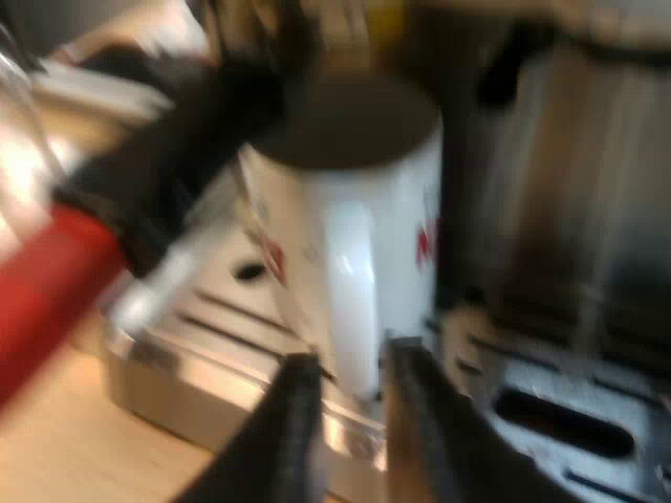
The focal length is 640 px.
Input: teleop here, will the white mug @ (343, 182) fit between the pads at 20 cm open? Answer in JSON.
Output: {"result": true}
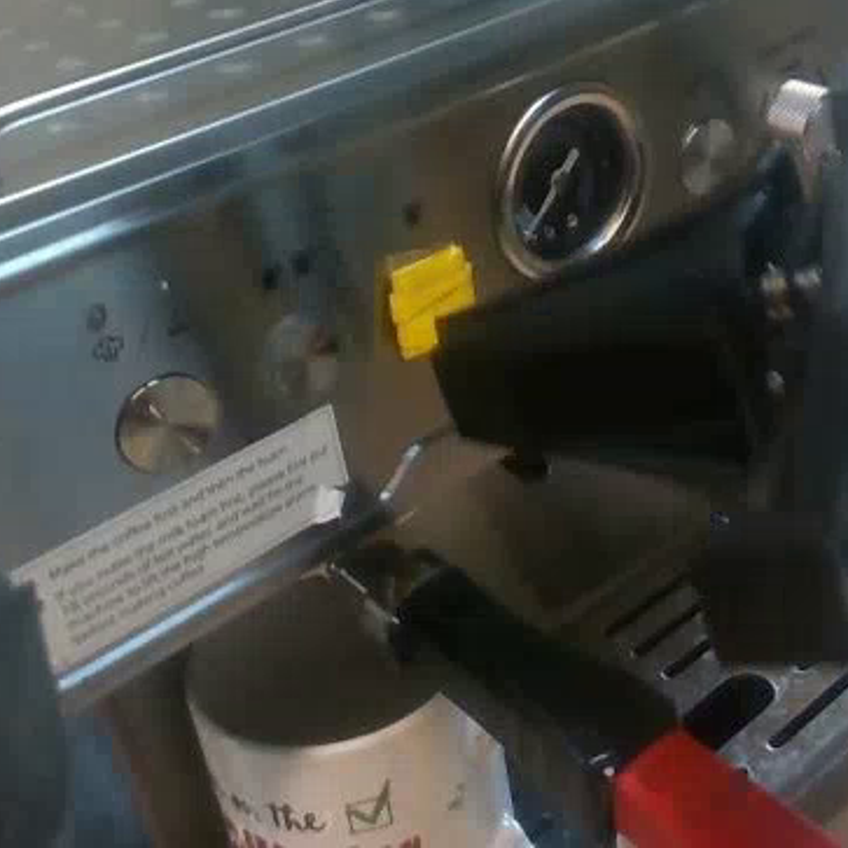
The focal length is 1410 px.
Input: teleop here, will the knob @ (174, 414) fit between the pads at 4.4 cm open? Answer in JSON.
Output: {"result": true}
